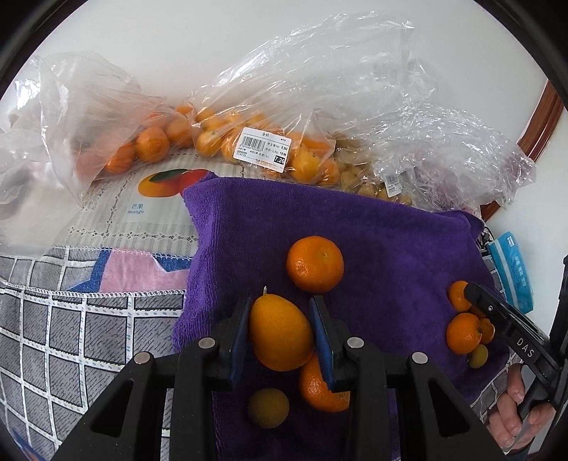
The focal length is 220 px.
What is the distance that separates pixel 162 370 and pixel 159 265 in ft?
0.313

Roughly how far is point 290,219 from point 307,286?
54 mm

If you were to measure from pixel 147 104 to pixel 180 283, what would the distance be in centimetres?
16.5

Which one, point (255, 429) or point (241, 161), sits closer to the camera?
point (255, 429)

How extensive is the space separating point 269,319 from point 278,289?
4.7 centimetres

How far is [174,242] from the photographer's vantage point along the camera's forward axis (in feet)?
0.510

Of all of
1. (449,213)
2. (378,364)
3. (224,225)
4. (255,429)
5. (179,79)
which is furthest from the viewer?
(449,213)

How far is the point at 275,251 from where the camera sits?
156mm

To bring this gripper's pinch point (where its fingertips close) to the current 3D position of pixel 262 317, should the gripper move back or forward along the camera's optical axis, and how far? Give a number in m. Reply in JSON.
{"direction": "back", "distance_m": 0.031}

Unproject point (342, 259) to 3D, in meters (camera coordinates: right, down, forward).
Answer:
(0.043, 0.009, 0.148)

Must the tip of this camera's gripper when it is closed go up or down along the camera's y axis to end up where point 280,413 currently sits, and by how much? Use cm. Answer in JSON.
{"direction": "down", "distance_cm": 5.2}

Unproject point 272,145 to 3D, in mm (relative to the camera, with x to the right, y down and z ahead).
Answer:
(-9, -101, 202)

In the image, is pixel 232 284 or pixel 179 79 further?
pixel 179 79

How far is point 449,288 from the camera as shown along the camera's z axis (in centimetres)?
19.2

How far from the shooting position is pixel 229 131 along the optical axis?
8.01 inches

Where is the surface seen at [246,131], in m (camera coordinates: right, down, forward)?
(-0.036, -0.119, 0.201)

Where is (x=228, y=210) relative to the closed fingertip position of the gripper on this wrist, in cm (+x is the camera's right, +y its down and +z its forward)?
(-3.3, -5.8, 0.7)

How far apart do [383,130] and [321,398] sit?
268mm

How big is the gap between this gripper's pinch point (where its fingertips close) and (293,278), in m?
0.022

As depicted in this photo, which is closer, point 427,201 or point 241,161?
point 241,161

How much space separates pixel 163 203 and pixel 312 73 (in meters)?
0.198

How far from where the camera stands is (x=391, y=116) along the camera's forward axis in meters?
0.204

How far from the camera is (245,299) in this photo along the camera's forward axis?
0.109 metres

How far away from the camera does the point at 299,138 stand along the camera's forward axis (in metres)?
0.195

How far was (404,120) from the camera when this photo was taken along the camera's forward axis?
0.197 metres

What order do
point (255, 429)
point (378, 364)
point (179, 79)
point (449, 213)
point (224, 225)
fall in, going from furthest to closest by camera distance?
point (449, 213) > point (179, 79) > point (224, 225) > point (255, 429) > point (378, 364)

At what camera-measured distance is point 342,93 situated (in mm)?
195
